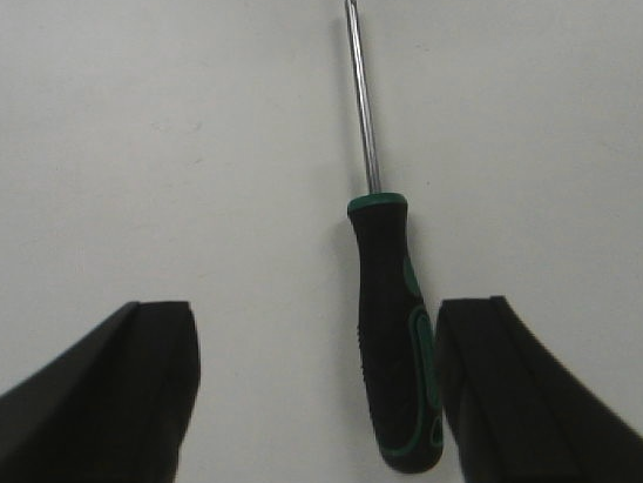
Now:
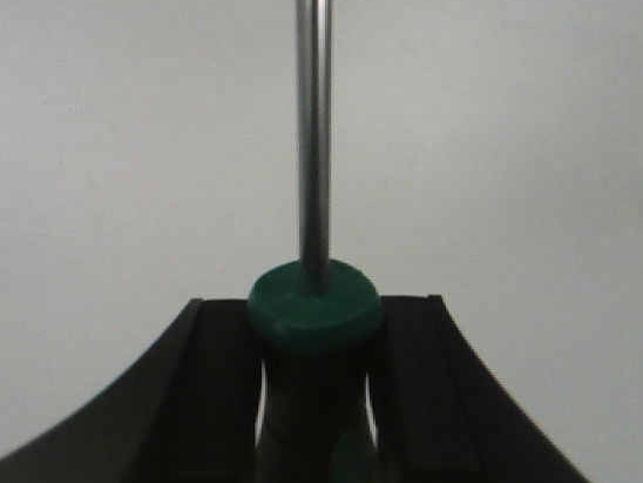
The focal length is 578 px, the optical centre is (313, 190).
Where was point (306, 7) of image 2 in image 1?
moved
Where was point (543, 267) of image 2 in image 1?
out of view
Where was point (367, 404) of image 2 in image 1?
moved
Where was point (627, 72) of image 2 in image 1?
out of view
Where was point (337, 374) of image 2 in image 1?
moved
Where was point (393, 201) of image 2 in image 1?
[633, 10]
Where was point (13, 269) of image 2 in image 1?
[218, 116]
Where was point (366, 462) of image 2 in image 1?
moved
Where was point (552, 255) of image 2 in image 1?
out of view
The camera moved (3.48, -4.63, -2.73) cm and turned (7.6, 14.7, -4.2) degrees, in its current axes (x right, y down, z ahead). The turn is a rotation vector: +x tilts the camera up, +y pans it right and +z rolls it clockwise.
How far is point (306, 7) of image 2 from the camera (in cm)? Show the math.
In image 1: it moved, so can't triangulate
Depth by eye ≈ 10.1 cm
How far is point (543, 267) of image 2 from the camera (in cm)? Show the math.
In image 1: out of view, so can't triangulate
Depth by eye ≈ 37.0 cm
